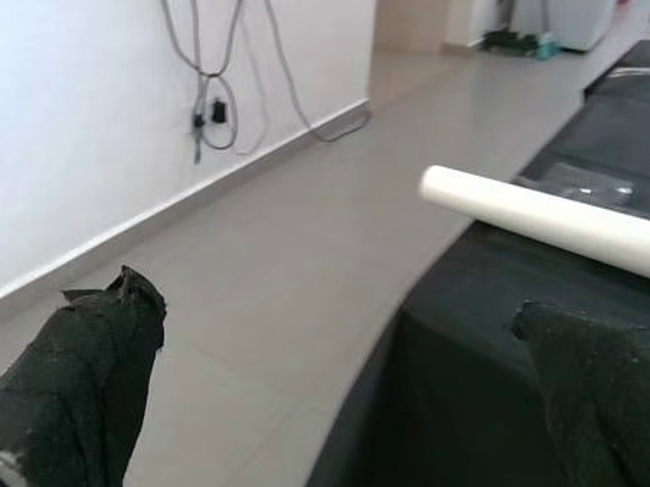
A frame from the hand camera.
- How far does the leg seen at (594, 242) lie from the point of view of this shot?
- Around 33cm
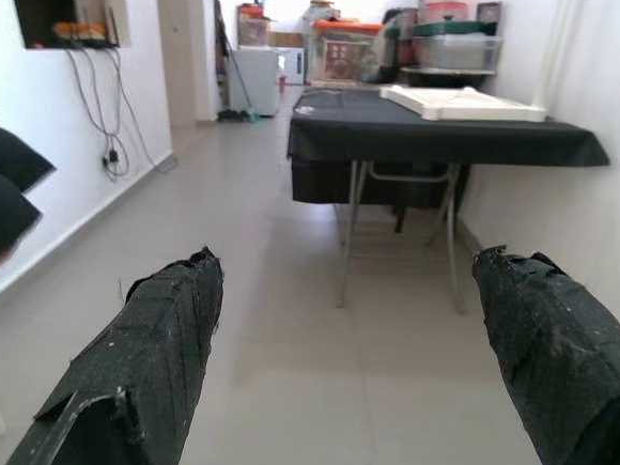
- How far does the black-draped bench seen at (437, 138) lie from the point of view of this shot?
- Around 114cm
